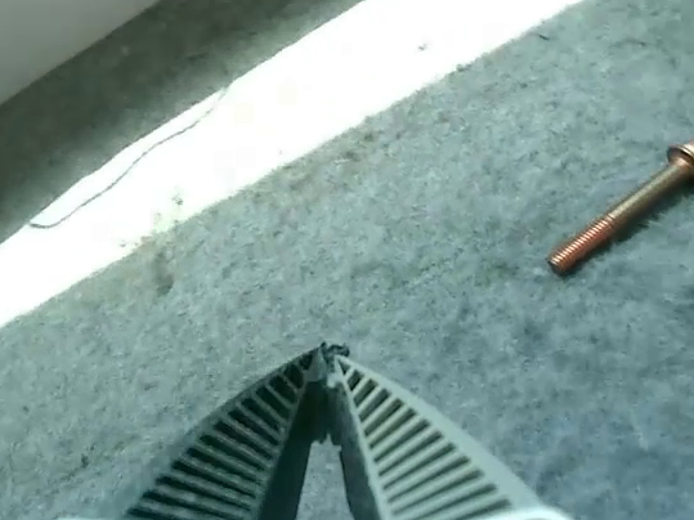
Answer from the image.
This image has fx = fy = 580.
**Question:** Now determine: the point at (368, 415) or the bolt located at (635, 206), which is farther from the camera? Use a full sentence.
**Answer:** Looking at the point at (368, 415) and the bolt located at (635, 206), the one further back is the bolt located at (635, 206).

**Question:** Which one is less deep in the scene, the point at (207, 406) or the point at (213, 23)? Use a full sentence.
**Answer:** In the comparison between the point at (207, 406) and the point at (213, 23), the closer to the camera is the point at (207, 406).

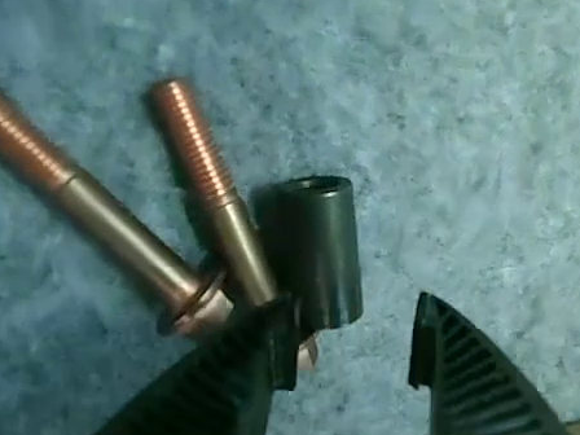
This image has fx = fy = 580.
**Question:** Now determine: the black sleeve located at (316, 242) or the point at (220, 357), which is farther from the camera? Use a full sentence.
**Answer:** Looking at the black sleeve located at (316, 242) and the point at (220, 357), the one further back is the black sleeve located at (316, 242).

